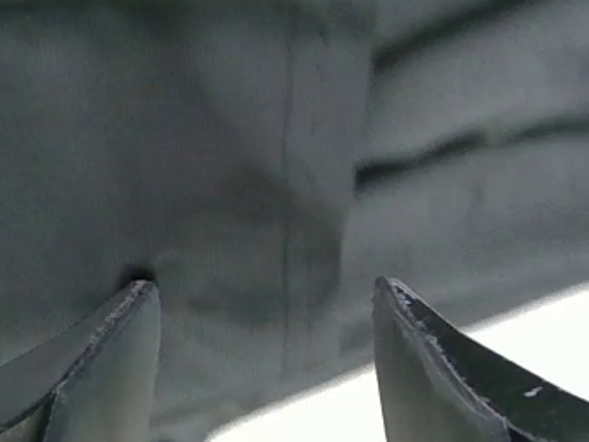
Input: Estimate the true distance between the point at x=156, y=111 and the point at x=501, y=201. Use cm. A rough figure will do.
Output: 9 centimetres
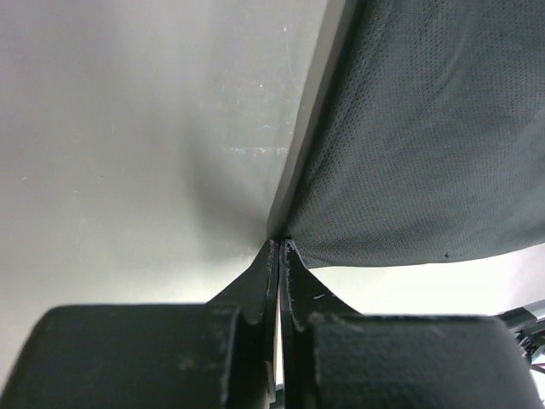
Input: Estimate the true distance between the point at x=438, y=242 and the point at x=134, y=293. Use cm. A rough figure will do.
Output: 17 centimetres
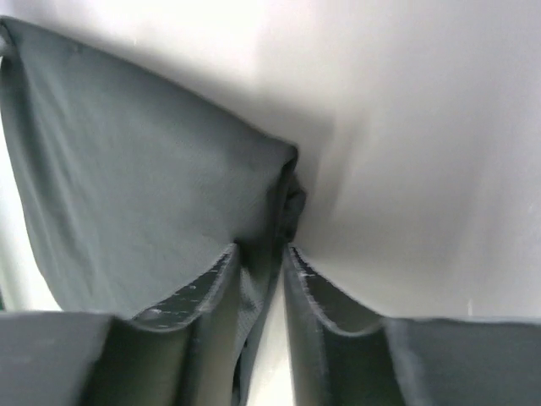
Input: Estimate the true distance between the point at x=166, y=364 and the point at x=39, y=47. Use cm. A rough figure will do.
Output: 22 centimetres
